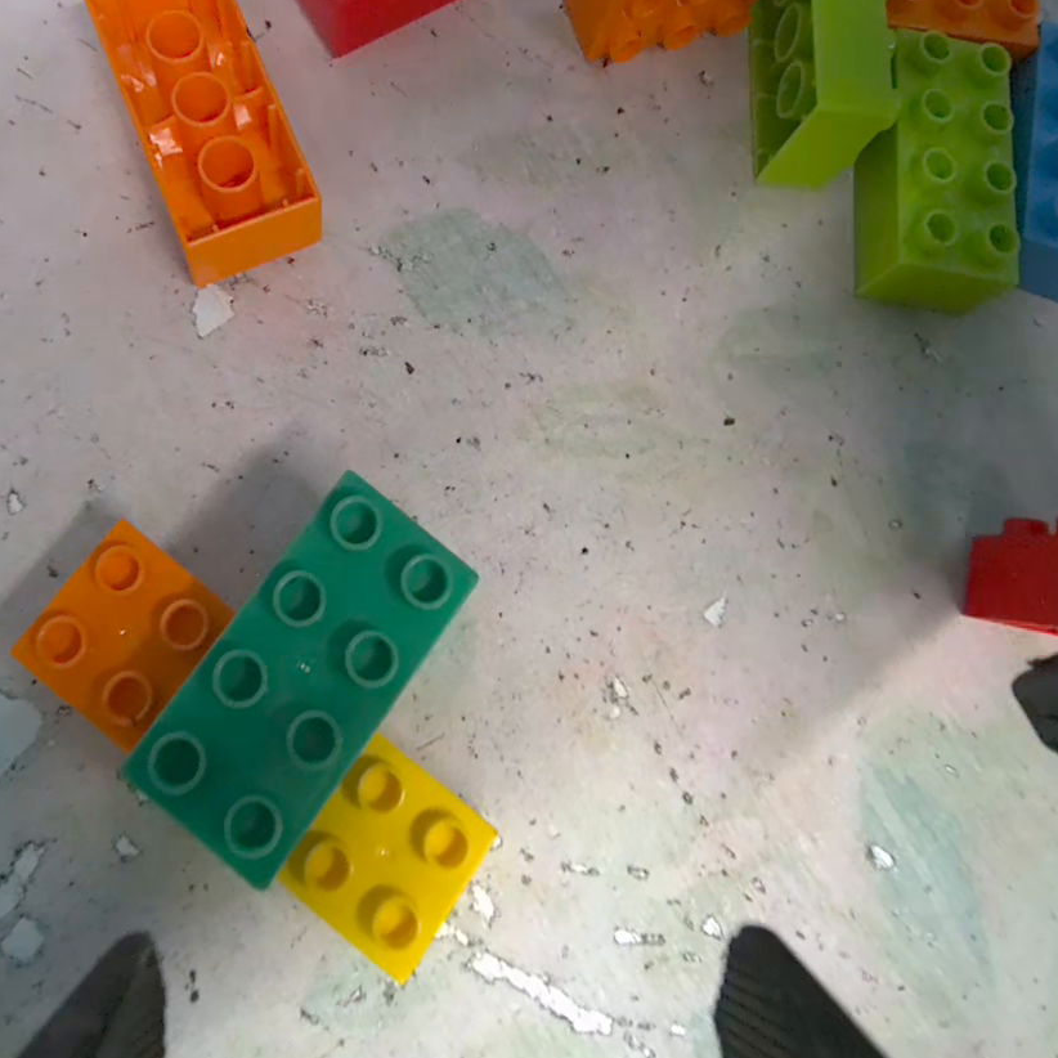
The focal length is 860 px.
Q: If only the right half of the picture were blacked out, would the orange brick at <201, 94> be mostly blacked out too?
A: no
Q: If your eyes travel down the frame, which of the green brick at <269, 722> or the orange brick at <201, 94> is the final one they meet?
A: the green brick
